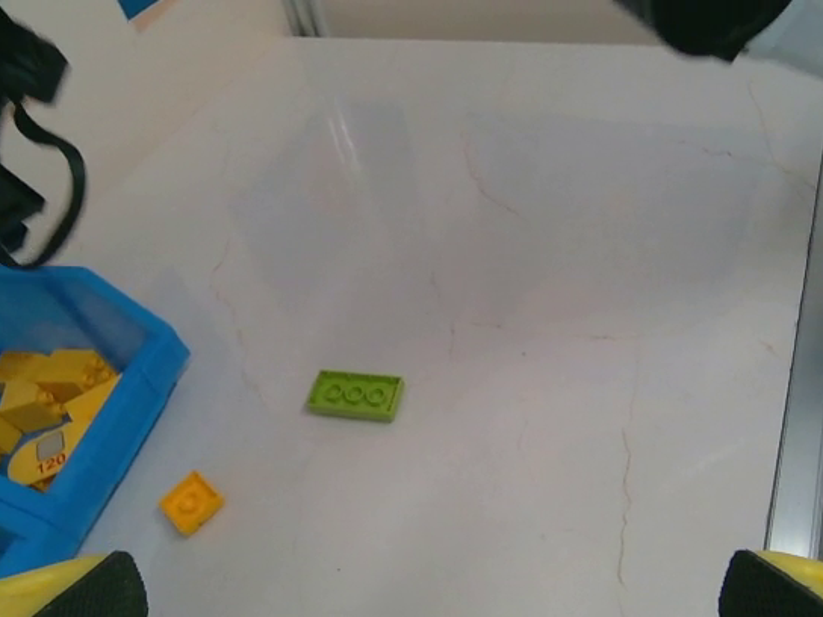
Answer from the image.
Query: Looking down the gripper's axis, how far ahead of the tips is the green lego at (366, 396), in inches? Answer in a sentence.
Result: Depth-wise, along the approach, the green lego at (366, 396) lies in front of the fingers by 11.6 inches.
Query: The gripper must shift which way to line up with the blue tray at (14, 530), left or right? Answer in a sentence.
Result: To center on the blue tray at (14, 530), the arm must translate left.
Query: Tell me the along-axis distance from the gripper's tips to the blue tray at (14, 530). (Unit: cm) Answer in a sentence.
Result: The approach-axis offset between the TCP and the blue tray at (14, 530) is 18.6 centimeters.
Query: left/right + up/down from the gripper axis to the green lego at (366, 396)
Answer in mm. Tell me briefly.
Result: The gripper should go 41 millimeters left and 130 millimeters down.
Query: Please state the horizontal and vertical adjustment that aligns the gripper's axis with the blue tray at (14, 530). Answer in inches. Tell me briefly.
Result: The gripper should go 9.1 inches left and 6.1 inches down.
